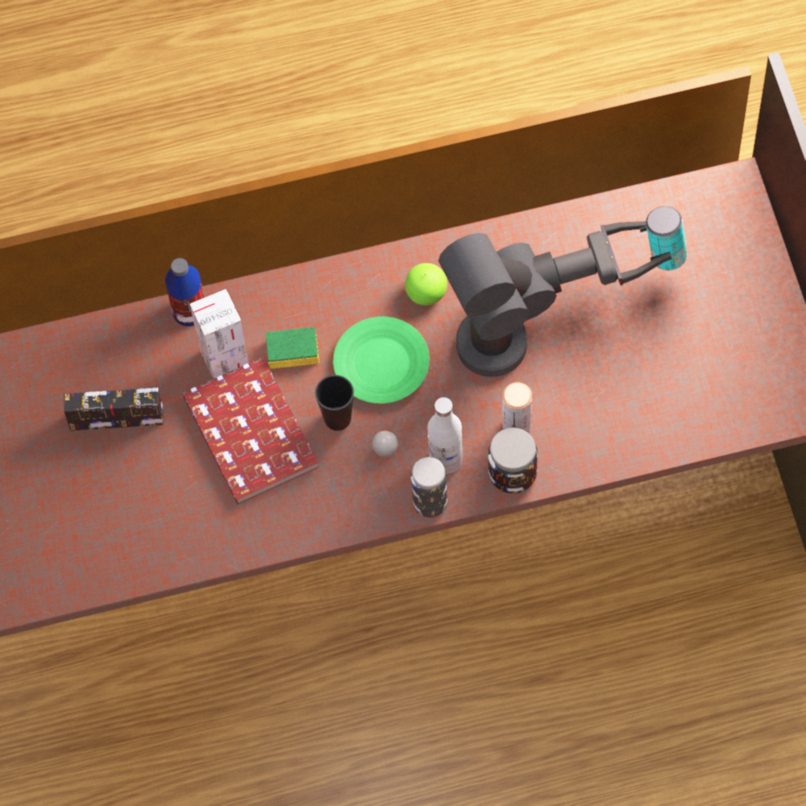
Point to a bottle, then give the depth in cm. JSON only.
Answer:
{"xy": [445, 436], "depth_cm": 500.5}

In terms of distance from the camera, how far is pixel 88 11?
6.41 meters

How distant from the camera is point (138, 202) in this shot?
6.20m

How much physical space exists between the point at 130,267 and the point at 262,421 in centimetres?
47.0

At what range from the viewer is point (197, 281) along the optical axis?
5176 millimetres

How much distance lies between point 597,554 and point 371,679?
1.755 ft

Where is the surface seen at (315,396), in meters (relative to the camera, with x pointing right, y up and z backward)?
(-0.158, 0.011, -5.090)

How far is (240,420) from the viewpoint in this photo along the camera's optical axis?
5.18 meters

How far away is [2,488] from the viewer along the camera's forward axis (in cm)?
515.7

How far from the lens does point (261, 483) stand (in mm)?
5122

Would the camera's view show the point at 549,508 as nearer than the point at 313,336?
No

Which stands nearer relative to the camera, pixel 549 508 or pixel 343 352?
pixel 343 352

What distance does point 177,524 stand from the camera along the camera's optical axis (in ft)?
16.79

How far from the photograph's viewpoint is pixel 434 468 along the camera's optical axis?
499.3cm

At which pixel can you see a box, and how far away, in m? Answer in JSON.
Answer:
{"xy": [219, 334], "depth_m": 5.080}

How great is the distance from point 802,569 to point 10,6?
2208mm

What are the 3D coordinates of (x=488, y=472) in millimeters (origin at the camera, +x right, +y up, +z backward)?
(156, -126, -5123)

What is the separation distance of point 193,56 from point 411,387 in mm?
1456
